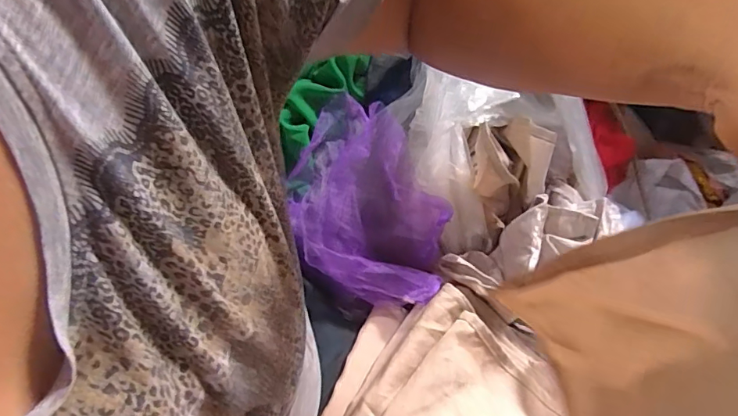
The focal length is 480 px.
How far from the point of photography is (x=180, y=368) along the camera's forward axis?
239 millimetres

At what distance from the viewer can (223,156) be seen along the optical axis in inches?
9.48

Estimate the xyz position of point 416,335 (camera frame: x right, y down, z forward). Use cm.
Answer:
(4.4, 11.8, 44.9)

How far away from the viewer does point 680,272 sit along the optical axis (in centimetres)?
19.0

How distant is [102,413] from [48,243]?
0.260ft

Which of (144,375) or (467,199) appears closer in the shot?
(144,375)

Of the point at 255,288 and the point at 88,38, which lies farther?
the point at 255,288

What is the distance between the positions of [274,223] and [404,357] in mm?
218

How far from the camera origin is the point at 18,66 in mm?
157

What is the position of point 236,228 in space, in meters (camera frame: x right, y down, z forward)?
(-0.070, 0.011, 0.254)

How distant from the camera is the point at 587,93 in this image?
217 mm

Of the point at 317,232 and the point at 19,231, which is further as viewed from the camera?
the point at 317,232

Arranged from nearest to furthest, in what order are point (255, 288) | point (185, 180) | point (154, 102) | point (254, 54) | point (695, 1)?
point (695, 1), point (154, 102), point (185, 180), point (254, 54), point (255, 288)

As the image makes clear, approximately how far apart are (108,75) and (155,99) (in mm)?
18

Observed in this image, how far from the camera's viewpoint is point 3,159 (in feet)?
0.531

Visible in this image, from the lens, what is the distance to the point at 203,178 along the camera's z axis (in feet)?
0.733

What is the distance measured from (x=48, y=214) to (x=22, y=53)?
0.056m

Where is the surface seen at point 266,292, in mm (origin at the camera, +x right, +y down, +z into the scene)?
(-63, 52, 296)

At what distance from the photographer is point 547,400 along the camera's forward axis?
1.619 ft

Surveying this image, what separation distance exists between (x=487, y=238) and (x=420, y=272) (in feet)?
0.292

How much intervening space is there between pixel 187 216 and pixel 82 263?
4.8cm

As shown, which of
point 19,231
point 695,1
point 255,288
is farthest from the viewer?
point 255,288

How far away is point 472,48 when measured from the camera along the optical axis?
0.263 metres
